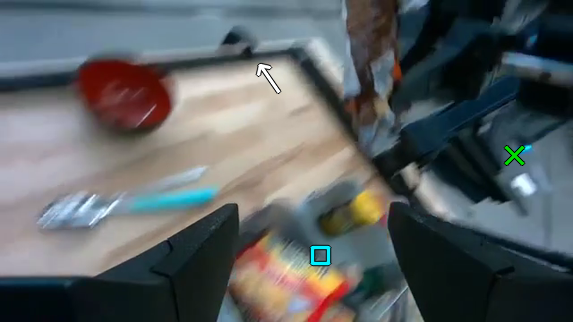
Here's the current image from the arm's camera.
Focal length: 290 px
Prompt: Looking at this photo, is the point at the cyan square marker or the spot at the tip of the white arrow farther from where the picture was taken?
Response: spot at the tip of the white arrow

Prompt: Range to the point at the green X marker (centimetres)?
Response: 111.8

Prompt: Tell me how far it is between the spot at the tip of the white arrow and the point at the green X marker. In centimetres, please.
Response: 106.8

